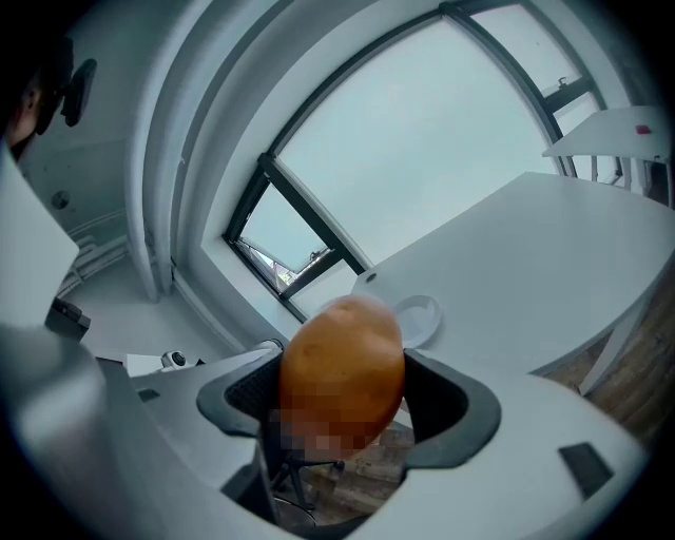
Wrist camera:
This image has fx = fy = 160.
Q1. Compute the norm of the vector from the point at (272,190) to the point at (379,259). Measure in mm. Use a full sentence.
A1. The point at (272,190) and the point at (379,259) sit about 989 mm from each other.

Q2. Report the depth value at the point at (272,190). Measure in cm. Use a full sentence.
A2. The distance from the camera to the point at (272,190) is 113.1 cm.

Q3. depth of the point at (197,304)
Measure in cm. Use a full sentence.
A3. The point at (197,304) lies at roughly 142.6 cm from the camera.

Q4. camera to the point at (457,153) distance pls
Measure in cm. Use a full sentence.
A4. The point at (457,153) has a depth from the camera of 66.4 cm.

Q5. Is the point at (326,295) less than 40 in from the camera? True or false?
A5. false

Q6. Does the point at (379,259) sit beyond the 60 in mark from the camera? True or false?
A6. false

